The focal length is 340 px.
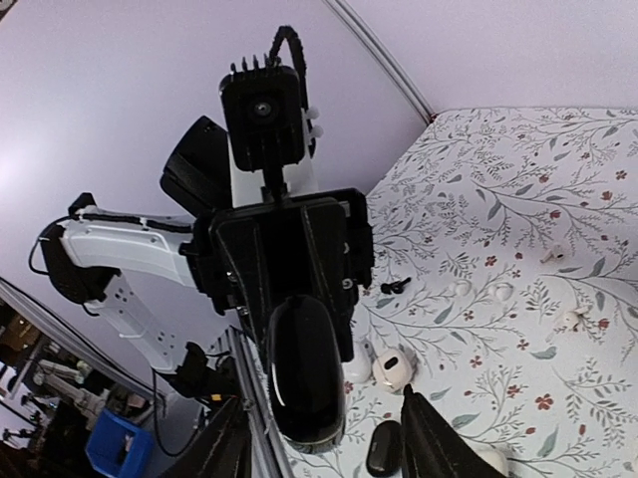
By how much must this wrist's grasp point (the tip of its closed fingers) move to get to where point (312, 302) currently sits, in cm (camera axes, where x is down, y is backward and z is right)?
(-3.2, -1.3, -0.4)

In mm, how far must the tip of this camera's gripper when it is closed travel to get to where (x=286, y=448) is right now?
406

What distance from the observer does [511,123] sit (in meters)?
0.53

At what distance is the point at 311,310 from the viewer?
103mm

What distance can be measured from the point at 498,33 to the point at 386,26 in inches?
11.26

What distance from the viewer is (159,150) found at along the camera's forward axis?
644 mm

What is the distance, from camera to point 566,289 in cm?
29.1

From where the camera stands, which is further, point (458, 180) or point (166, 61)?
point (166, 61)

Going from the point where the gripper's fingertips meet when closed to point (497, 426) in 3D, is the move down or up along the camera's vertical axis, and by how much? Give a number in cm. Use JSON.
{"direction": "down", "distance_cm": 12.6}

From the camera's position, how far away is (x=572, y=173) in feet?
1.21

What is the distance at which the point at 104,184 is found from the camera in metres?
0.62

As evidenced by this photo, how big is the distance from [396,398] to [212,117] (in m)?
0.62

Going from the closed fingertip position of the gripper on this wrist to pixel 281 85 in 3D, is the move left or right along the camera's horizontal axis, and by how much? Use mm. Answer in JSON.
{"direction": "left", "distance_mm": 18}

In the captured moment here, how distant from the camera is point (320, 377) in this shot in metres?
0.09

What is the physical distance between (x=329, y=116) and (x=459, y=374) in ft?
2.02

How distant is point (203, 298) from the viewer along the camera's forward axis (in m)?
0.76

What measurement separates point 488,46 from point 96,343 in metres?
1.06

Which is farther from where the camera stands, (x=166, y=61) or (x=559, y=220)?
(x=166, y=61)

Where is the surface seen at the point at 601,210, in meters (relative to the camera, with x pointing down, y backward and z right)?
(-0.031, -0.305, 0.331)

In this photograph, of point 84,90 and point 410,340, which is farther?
point 84,90

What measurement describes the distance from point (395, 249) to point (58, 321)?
2.553ft

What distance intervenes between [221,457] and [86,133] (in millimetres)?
738

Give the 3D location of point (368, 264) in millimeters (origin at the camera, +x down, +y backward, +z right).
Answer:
(17, -205, 29)

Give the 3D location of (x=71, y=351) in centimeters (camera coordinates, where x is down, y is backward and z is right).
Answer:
(28.0, -64.9, -61.1)

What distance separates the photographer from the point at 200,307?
0.76 metres

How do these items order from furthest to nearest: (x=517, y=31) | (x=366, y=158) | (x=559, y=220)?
(x=366, y=158) → (x=517, y=31) → (x=559, y=220)

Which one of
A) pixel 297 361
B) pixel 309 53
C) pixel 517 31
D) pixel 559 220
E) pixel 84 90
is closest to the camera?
pixel 297 361
